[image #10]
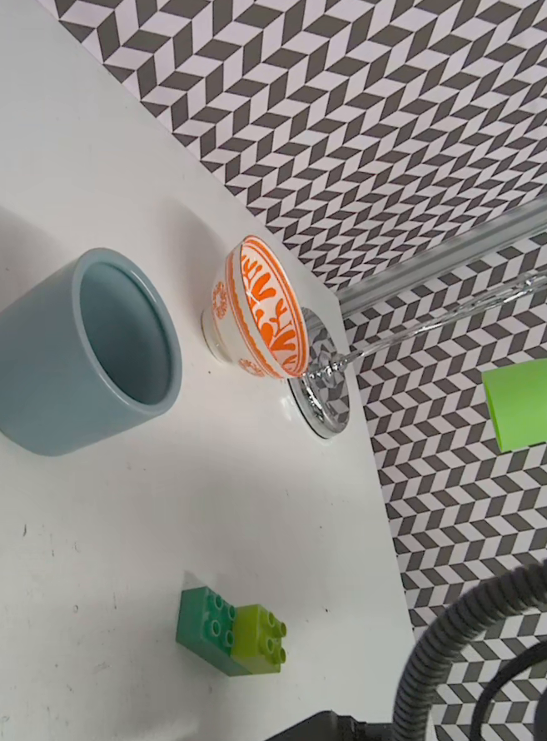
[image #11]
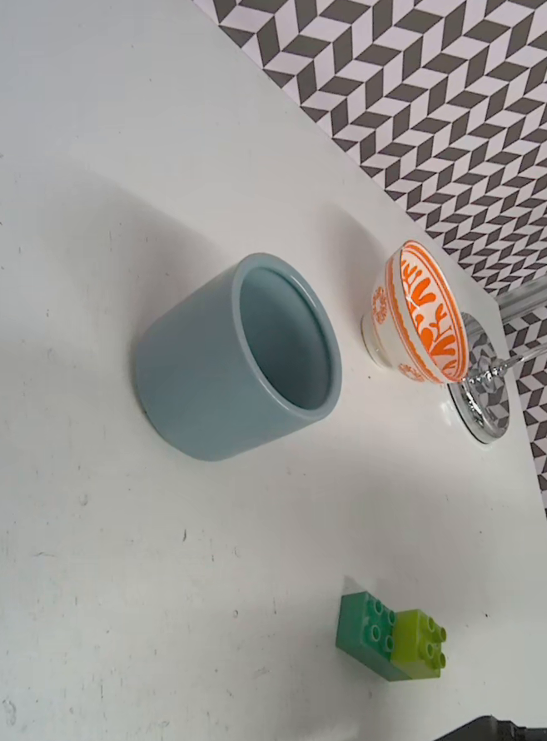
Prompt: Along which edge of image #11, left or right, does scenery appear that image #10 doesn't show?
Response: left

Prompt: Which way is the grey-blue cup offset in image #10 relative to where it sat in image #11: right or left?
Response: left

